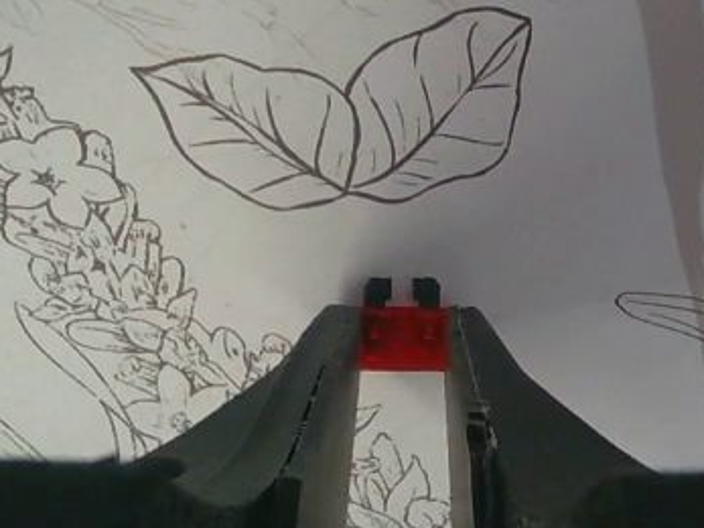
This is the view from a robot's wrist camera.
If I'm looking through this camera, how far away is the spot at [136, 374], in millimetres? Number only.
160
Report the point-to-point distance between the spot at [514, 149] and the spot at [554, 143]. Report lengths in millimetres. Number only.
7
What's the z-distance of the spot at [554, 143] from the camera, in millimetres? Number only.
138
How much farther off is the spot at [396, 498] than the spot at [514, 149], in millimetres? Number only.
33
